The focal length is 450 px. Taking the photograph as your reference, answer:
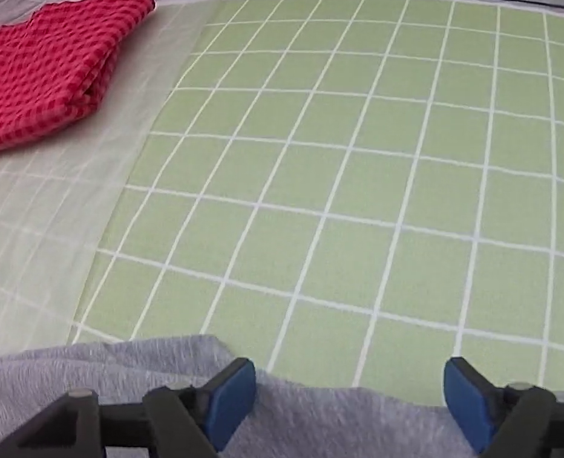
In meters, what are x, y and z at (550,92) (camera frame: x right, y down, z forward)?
(0.165, -0.090, 0.241)

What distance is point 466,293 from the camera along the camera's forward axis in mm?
186

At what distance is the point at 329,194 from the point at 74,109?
0.725 ft

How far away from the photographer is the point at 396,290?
0.643 ft

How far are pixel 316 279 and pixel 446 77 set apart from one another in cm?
16.1

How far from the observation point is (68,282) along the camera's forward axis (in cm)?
25.0

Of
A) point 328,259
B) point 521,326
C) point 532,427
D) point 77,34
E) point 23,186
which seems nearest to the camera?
point 532,427

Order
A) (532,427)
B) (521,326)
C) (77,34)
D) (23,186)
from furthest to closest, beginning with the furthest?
(77,34) → (23,186) → (521,326) → (532,427)

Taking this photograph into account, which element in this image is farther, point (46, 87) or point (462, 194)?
point (46, 87)

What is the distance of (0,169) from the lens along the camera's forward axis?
0.351m

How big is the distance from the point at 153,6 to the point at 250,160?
10.52 inches

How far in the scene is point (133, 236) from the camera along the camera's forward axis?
0.839ft

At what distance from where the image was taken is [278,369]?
18.9 cm

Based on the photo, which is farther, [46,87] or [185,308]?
[46,87]

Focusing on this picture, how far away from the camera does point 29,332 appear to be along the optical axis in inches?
9.37

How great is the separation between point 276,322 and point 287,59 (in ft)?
0.654

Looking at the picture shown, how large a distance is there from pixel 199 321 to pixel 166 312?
2.1cm

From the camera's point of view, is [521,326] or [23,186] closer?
[521,326]

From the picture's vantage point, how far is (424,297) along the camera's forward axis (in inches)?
7.49

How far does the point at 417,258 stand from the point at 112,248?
0.559 ft

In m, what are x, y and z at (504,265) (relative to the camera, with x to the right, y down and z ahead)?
(0.100, 0.016, 0.188)

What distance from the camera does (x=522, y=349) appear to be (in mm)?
165

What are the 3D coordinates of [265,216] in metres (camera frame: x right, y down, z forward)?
(-0.009, -0.006, 0.238)
